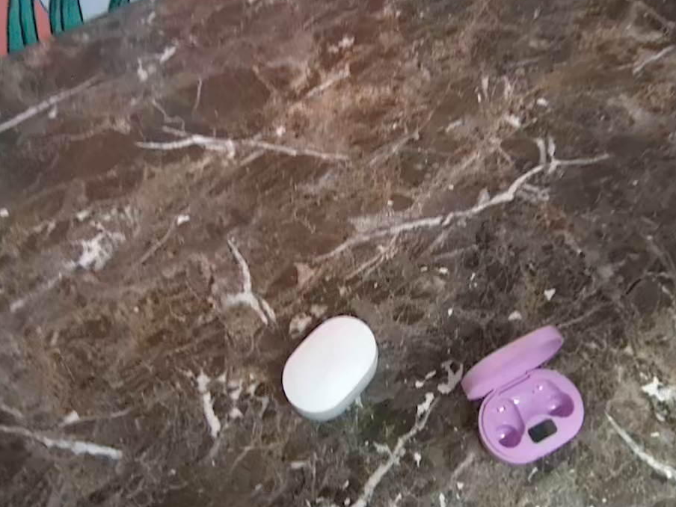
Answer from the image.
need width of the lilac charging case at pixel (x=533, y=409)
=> 5.6 cm
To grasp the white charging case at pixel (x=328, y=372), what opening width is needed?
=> 5.9 cm
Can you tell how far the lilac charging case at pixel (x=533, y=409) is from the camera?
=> 27.7 cm
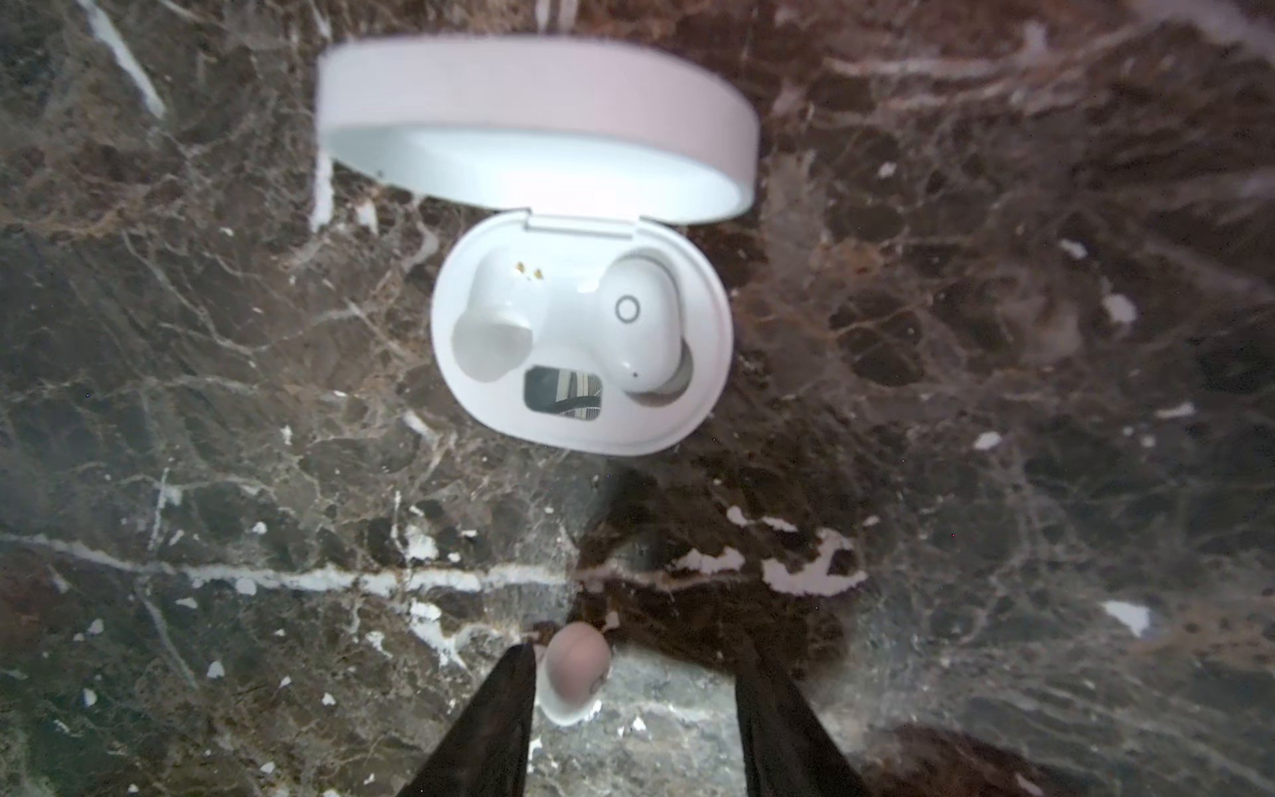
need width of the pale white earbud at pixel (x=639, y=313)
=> 1.4 cm
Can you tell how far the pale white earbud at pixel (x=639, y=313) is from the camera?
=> 7.3 cm
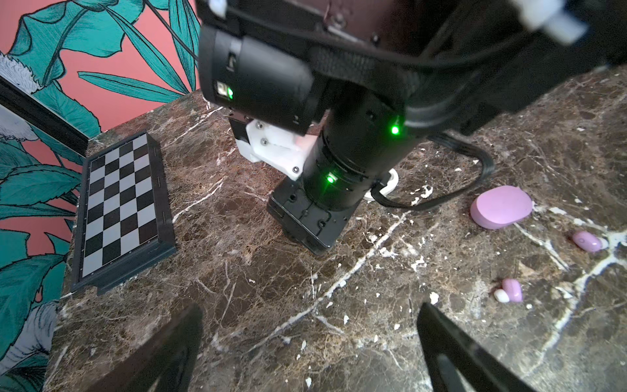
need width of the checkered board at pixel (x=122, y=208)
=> 14.7 cm
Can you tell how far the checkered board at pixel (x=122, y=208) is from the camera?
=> 34.4 cm
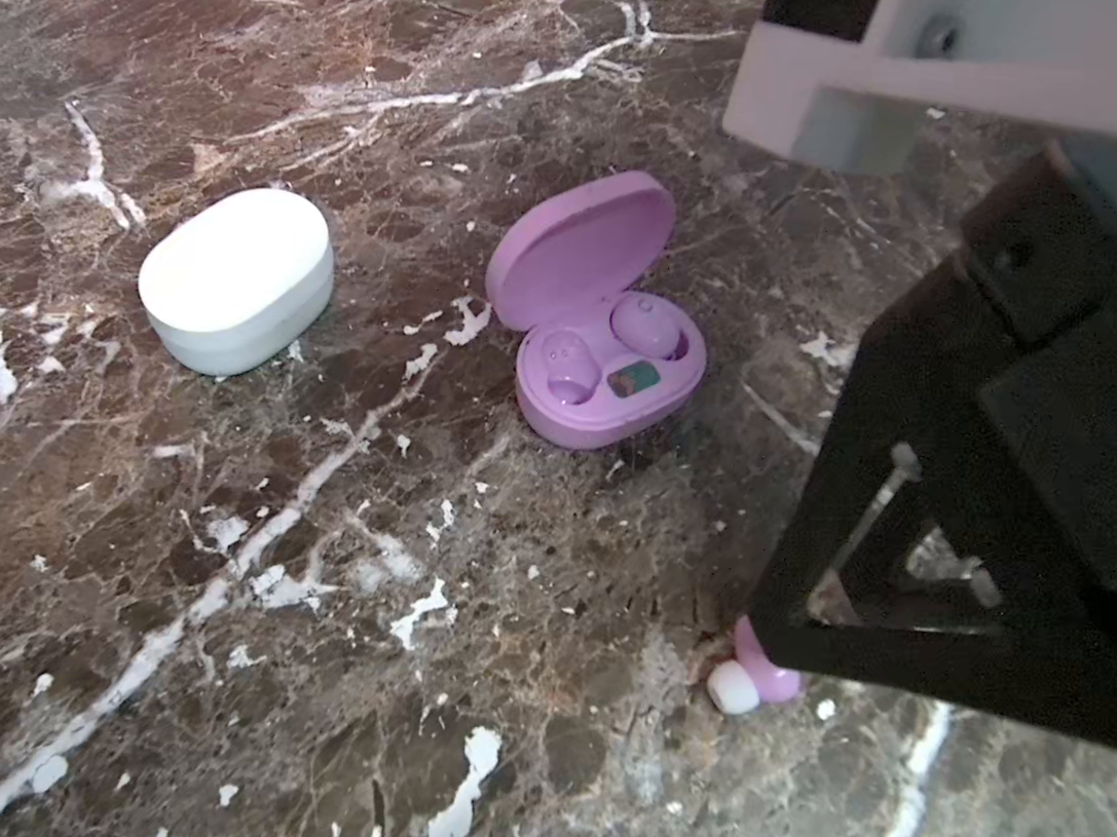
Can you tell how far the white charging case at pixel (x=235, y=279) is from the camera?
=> 19.9 cm
